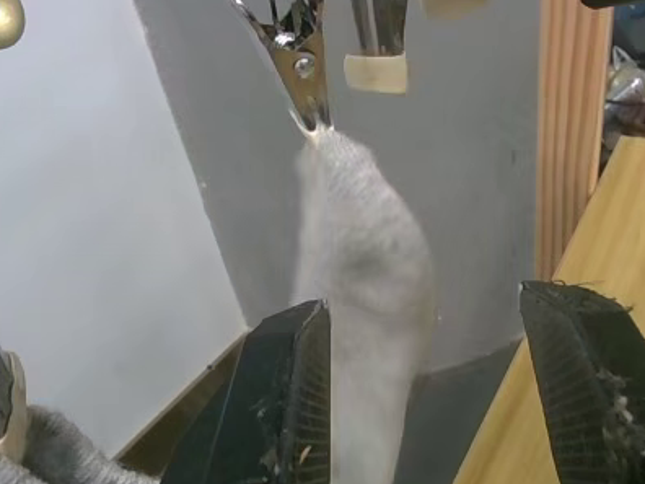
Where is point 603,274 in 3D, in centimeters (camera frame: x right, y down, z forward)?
(17.5, 2.0, 38.5)

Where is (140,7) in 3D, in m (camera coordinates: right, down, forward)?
(-0.252, -0.328, 0.947)

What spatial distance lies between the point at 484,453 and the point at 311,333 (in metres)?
0.245

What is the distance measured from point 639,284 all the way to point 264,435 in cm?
36.4

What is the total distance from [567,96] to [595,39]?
0.043m

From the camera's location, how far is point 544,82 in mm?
450

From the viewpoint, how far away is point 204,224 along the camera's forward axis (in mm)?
1186

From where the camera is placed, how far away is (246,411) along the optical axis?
0.232ft

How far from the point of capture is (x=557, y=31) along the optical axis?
42.8cm

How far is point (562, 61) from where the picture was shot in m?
0.437

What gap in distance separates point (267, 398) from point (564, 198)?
1.517ft

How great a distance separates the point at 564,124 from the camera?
1.510ft

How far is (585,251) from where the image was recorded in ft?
1.334

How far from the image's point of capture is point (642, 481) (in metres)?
0.061

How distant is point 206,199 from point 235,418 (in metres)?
1.105

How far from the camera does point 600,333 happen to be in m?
0.076

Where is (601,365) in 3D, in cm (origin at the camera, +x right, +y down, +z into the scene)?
(3.2, 1.4, 7.1)
